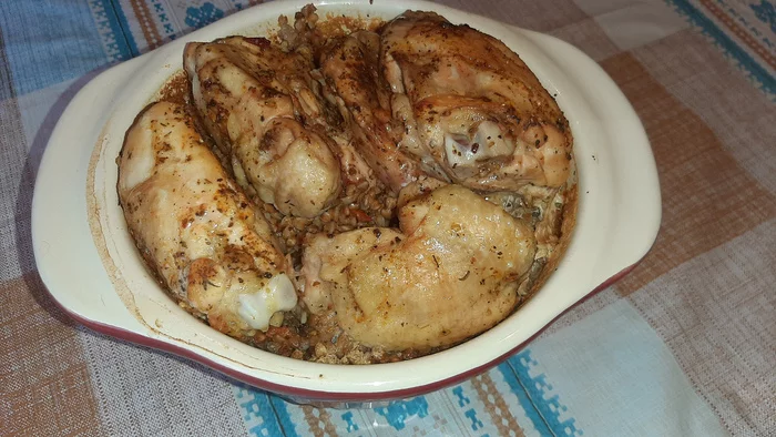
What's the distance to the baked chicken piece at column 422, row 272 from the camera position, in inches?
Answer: 17 inches
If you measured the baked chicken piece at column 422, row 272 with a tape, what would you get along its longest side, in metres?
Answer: 0.11 metres
